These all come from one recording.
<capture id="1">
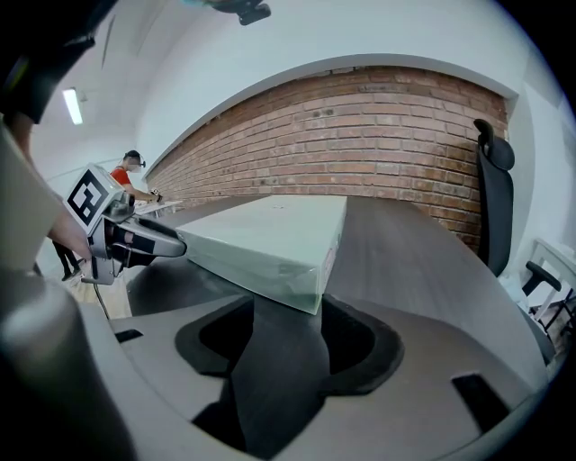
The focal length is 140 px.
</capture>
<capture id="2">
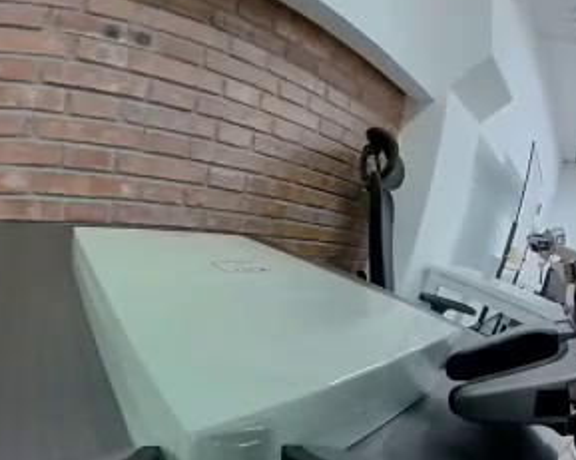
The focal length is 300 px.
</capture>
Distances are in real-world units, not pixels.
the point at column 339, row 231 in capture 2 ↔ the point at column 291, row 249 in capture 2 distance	25.1 cm
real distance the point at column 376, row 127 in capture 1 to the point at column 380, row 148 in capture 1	10.2 cm
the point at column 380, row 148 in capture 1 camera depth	51.6 cm
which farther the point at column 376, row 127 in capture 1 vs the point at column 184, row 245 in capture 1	The point at column 376, row 127 in capture 1
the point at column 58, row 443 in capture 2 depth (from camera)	9.1 cm
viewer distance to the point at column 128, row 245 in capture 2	20.7 cm
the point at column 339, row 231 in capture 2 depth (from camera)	120.6 cm
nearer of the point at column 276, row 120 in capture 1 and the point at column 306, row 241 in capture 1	The point at column 306, row 241 in capture 1
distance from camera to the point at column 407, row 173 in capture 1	49.5 cm
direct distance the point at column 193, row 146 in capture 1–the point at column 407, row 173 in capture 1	174.6 cm
